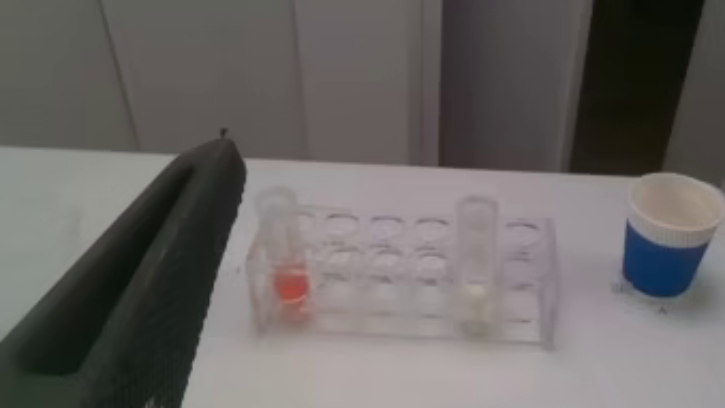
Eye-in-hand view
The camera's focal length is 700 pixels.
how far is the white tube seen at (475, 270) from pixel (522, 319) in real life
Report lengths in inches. 2.7
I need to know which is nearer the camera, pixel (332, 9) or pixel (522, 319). pixel (522, 319)
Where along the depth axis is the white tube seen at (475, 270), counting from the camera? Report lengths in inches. 20.6
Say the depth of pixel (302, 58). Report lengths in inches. 55.5
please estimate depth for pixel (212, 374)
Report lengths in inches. 21.1
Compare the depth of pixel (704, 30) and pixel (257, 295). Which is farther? pixel (704, 30)
